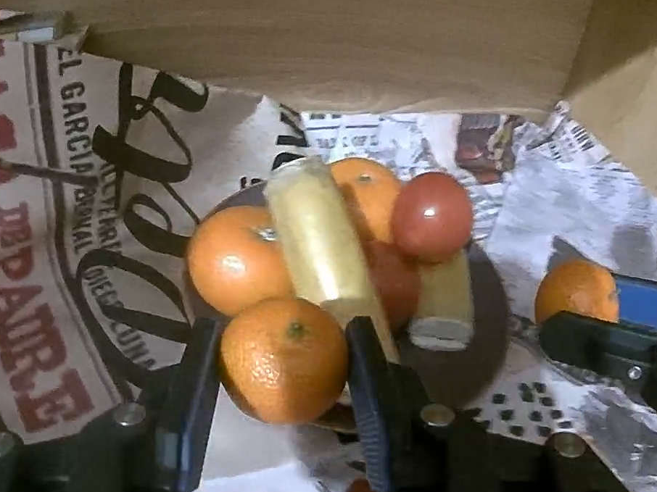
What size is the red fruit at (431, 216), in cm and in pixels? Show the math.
Physical size ≈ 4.7 cm
Edge pixels: (431, 172), (431, 262)
Size in pixels = 262 − 172 = 90 px
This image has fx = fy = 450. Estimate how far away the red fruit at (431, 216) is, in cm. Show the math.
Distance from the camera = focal length × physical size ÷ size in pixels = 450 × 4.7 ÷ 90 = 23.5 cm
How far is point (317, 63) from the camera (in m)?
0.353
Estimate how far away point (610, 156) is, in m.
0.387
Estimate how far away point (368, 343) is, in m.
0.103
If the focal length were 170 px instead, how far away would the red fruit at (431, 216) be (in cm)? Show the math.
Distance from the camera = focal length × physical size ÷ size in pixels = 170 × 4.7 ÷ 90 = 8.9 cm
